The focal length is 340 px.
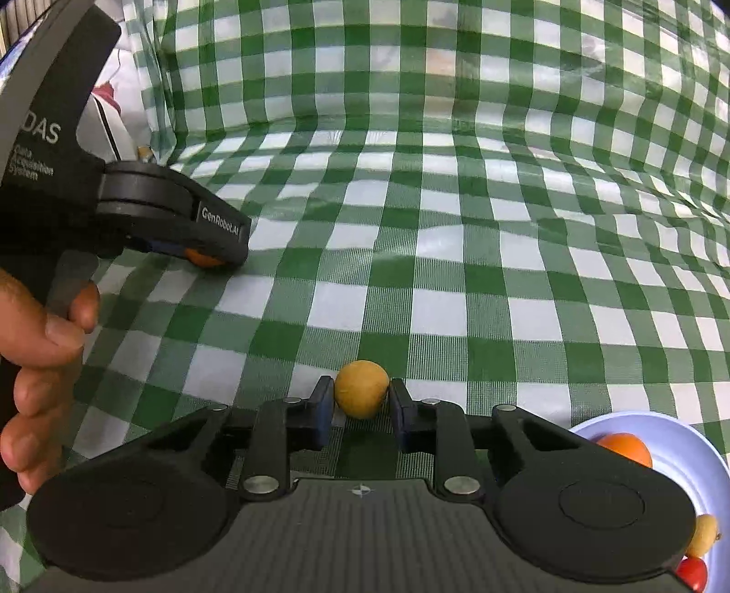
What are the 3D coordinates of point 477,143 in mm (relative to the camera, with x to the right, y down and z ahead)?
(120, -170, 316)

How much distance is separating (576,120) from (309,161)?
31.0cm

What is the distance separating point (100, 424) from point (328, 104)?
1.233 feet

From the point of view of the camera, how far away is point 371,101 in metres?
0.334

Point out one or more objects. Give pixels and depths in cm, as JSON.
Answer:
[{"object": "small yellow round fruit", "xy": [362, 389], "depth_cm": 13.4}]

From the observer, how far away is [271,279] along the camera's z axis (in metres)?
0.215

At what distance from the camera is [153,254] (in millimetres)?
235

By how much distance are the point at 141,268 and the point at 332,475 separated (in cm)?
20.8

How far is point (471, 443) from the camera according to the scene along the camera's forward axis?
0.073 meters

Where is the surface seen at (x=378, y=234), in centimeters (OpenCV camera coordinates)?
(1.1, -4.9, 23.4)

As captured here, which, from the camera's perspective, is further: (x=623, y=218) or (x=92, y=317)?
(x=623, y=218)

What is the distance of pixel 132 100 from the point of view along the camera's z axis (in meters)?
0.286

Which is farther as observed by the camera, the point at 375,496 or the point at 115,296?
the point at 115,296

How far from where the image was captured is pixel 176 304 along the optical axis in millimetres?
204

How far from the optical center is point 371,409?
136 millimetres

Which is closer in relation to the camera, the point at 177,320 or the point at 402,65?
the point at 177,320

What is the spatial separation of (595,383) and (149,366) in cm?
25.7

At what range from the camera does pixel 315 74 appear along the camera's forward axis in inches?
12.59
